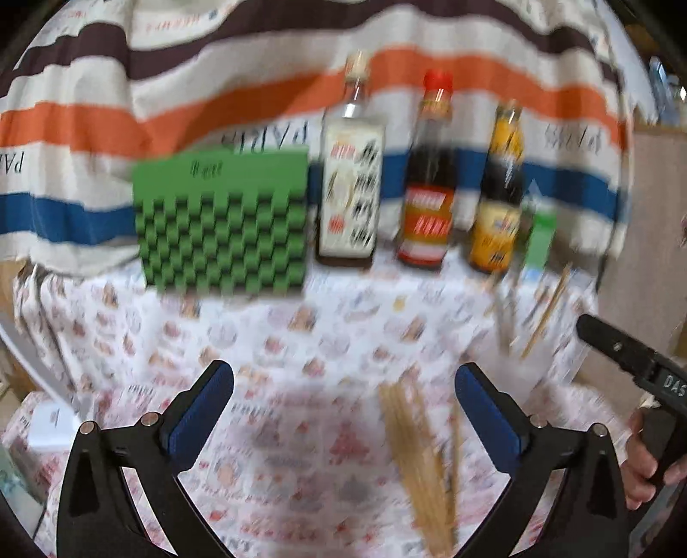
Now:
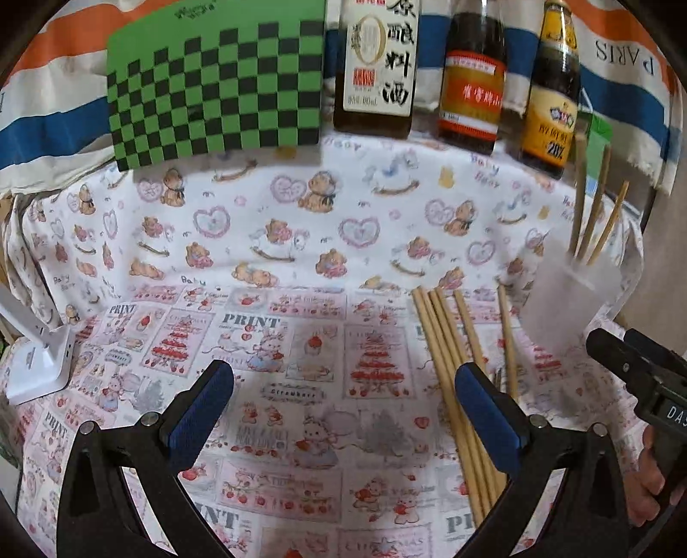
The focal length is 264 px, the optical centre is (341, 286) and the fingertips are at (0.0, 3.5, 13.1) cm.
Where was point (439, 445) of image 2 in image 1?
[395, 496]
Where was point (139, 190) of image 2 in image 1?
[162, 302]
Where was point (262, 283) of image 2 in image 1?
[260, 381]
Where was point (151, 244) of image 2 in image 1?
[169, 344]
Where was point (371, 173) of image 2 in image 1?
[342, 305]
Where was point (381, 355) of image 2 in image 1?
[352, 435]
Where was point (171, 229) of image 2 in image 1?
[188, 335]
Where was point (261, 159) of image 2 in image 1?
[260, 295]
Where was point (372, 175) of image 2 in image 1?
[342, 307]
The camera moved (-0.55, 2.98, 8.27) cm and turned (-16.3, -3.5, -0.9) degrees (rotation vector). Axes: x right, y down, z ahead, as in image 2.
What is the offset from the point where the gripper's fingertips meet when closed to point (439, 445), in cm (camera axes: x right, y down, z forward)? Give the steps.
Same point in image 1: (395, 496)
Lens distortion: too large to triangulate
Depth ≈ 14.4 cm
Right of the camera ≈ 6.5 cm
Down from the camera ≈ 10.6 cm
Offset = (right, down, depth) − fingertips = (6.5, 10.6, 14.4) − (0.0, 3.5, 13.1) = (6.5, 7.1, 1.3) cm
Would the fingertips close on that exact spot? no
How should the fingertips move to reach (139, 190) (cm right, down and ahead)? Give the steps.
Same point in image 1: (162, 302)
Lens distortion: too large to triangulate
Depth ≈ 17.8 cm
Right of the camera ≈ -18.6 cm
Down from the camera ≈ -8.8 cm
Offset = (right, down, depth) − fingertips = (-18.6, -8.8, 17.8) − (0.0, 3.5, 13.1) = (-18.6, -12.3, 4.7) cm
Would the fingertips close on that exact spot? no
